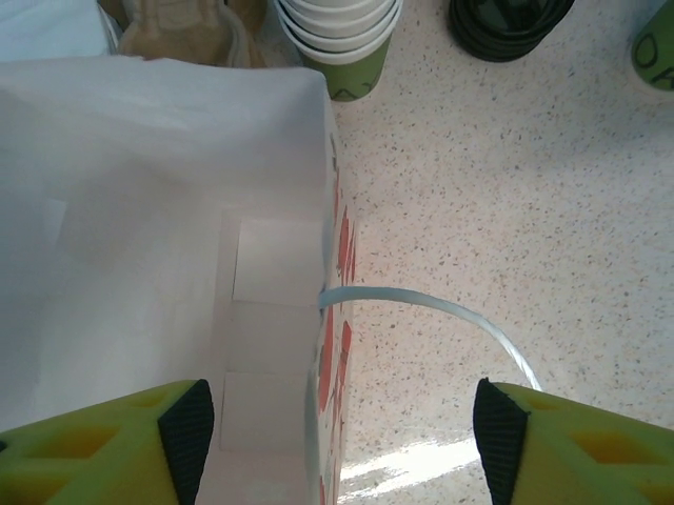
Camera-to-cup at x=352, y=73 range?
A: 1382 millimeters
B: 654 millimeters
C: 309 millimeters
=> C
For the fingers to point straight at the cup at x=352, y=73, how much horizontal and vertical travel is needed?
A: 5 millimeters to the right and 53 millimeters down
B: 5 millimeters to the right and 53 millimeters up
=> B
